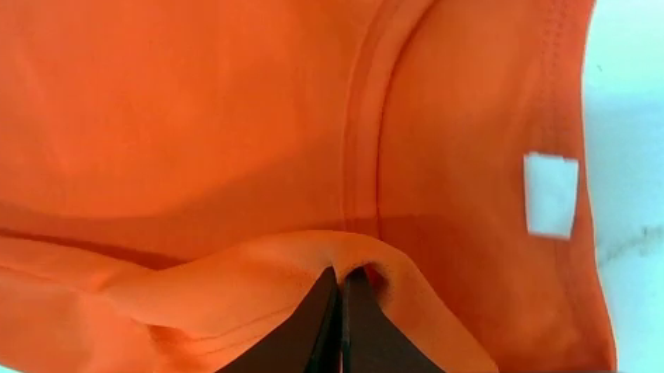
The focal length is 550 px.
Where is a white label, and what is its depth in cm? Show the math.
Location: (550, 194)
Edge pixels: (550, 156), (550, 236)
Size in the image = 236 - 156 = 80 px
Physical size ≈ 2.7 cm
Depth = focal length × physical size / size in the image = 550 × 2.7 / 80 = 18.6 cm
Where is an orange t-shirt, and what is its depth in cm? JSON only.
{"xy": [193, 48], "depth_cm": 22.7}
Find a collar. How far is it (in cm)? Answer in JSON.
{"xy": [375, 76], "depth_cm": 19.7}
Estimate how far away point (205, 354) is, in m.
0.237
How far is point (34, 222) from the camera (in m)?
0.282
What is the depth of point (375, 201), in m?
0.207
